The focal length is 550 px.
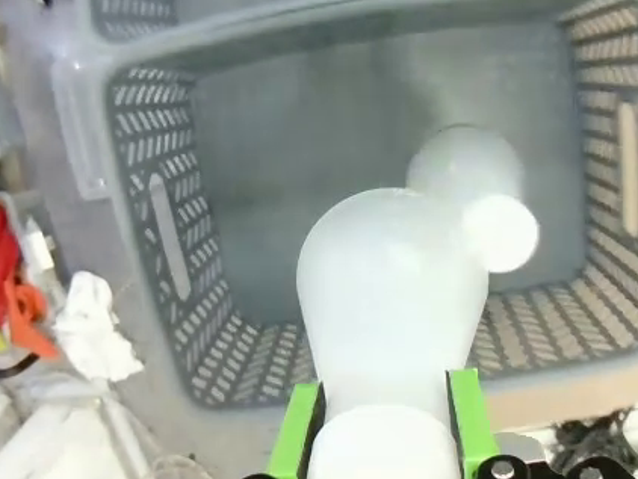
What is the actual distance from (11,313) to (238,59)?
1.216 m

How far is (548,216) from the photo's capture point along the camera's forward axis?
39.1cm

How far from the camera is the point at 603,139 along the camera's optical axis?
1.090ft

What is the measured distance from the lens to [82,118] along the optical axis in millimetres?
1294

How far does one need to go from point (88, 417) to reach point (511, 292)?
148.6cm

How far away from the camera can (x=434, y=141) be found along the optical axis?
36.9 cm

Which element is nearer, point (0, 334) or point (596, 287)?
point (596, 287)

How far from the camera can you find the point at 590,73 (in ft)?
1.084

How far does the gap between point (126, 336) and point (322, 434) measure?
59.39 inches

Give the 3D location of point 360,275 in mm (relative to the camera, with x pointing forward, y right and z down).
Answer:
(179, 14, 12)

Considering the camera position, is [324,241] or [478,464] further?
[324,241]

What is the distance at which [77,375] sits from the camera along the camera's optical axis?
154.6 centimetres

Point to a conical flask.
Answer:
(386, 313)

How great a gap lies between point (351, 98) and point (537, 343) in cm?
21.2

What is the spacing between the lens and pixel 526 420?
45.3cm

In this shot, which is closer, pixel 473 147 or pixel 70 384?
pixel 473 147

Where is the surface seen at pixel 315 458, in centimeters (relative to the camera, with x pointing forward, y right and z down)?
(11.3, -0.1, 4.8)

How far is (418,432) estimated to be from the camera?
0.369ft
